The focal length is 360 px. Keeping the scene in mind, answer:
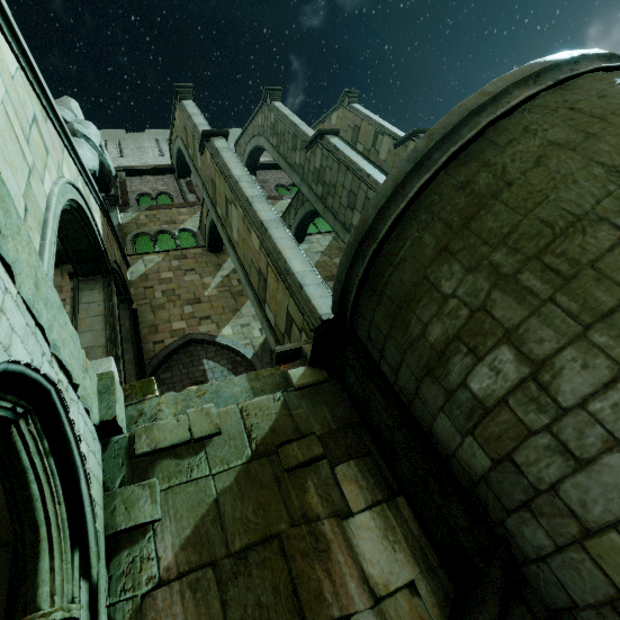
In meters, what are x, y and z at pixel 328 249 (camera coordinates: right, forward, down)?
(0.89, 18.37, -3.05)

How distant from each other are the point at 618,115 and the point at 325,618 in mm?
5724

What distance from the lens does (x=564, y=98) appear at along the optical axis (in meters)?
3.99

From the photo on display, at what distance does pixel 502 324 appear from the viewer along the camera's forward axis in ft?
11.3

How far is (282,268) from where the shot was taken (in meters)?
7.60

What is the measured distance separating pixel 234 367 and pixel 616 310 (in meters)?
10.8

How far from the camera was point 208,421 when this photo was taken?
482cm

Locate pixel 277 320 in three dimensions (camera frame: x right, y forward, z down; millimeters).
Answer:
(-782, 8504, 247)

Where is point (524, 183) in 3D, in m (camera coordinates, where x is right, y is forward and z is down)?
(2.12, 3.66, -1.24)

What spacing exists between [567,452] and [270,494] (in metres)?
3.13

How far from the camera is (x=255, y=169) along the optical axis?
23.9m

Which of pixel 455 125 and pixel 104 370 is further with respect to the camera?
pixel 104 370

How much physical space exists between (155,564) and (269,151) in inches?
734

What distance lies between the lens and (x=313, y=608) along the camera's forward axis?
3.57m

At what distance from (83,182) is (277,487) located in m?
7.44

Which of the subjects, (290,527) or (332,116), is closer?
(290,527)

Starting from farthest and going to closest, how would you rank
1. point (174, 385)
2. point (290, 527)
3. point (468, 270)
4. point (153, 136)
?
1. point (153, 136)
2. point (174, 385)
3. point (290, 527)
4. point (468, 270)

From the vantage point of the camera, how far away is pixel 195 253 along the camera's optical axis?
16.6 m

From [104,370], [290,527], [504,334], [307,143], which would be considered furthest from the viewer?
[307,143]

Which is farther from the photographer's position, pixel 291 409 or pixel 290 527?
pixel 291 409

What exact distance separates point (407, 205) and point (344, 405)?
2.96 meters

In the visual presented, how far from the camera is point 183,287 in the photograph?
14.8 m

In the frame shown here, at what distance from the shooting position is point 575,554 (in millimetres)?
2889
